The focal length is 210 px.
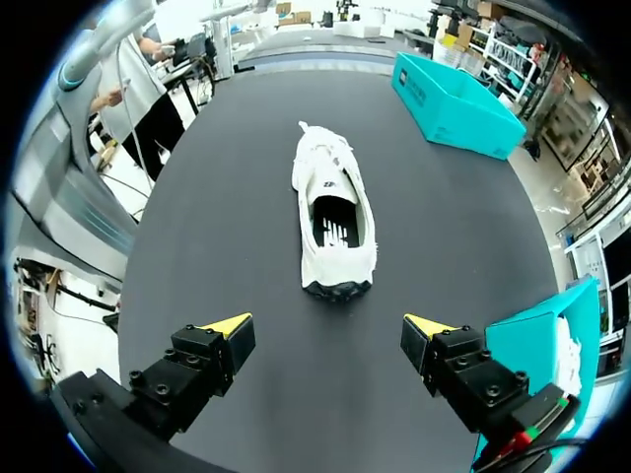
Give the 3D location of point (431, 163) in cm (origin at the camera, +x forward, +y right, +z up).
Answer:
(38.1, 21.8, 17.0)

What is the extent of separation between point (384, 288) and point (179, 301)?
0.31 metres

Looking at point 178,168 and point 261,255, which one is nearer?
point 261,255

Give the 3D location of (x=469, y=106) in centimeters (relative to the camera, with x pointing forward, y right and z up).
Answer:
(29.7, 30.3, 29.3)

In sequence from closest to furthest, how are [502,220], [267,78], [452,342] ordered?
[452,342] → [502,220] → [267,78]

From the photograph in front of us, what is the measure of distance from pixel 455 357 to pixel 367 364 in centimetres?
20.5

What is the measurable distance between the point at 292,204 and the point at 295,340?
20.6cm

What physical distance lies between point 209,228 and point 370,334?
0.30 meters

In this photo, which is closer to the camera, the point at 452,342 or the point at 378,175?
the point at 452,342

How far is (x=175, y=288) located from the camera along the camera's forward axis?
0.26m

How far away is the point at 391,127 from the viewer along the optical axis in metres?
0.43

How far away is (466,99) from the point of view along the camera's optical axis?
19.95 inches

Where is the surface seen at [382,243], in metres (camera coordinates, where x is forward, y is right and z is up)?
(0.301, 0.078, -0.002)

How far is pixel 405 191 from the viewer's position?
0.34 metres

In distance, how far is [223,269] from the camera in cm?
27.8

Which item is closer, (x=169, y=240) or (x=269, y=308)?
(x=269, y=308)

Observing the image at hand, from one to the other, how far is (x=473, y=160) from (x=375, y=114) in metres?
0.28

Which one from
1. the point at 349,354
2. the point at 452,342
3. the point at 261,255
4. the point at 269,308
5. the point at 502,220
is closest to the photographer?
the point at 452,342

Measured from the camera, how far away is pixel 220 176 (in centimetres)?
35.4

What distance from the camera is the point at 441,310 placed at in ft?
0.85

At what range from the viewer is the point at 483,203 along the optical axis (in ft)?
1.13

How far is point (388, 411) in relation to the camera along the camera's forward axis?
198 millimetres

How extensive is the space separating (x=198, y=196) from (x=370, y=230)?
0.33 metres
